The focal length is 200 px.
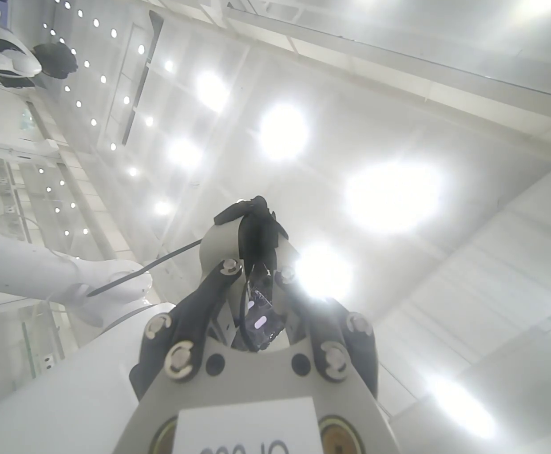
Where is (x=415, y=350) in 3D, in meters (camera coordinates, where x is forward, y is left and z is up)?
(4.014, -2.657, -2.353)

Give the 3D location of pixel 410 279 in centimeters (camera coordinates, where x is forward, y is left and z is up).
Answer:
(455.8, -292.5, -114.9)

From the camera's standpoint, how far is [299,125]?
5.42 m

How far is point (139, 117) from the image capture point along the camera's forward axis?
5.75 metres

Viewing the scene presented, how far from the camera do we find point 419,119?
458.7 cm

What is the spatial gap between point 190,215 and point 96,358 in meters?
6.25

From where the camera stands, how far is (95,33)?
5325 mm

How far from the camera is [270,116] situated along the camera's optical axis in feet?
18.13

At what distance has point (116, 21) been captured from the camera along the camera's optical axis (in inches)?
207.06

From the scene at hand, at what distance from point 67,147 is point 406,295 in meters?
10.49

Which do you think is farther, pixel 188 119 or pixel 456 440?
pixel 188 119

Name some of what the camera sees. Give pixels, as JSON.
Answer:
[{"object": "zip tie", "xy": [145, 268]}]

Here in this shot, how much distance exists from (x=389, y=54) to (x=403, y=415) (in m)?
7.23

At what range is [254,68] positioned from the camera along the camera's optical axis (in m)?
5.69

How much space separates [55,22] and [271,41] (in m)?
5.84

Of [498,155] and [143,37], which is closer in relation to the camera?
[498,155]

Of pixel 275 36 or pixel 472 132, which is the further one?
pixel 275 36

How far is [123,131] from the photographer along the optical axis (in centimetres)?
580.3
